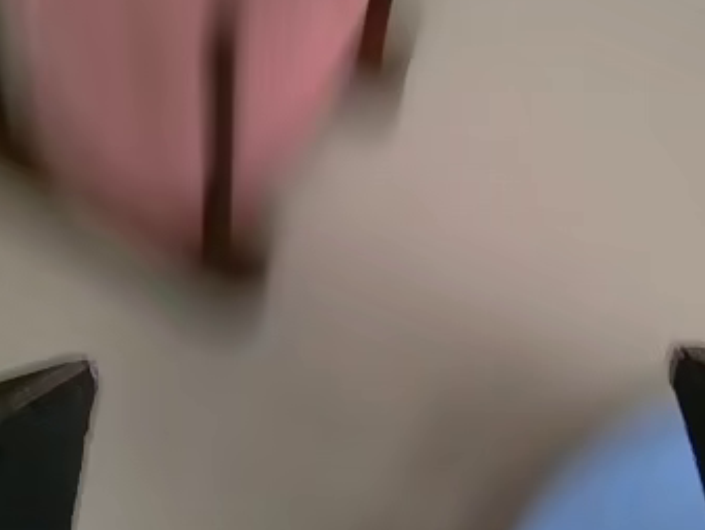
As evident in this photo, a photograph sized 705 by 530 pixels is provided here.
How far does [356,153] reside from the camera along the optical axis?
0.282 meters

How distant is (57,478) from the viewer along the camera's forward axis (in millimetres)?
85

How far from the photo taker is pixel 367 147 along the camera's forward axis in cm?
28.4

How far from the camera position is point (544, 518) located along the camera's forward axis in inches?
8.04
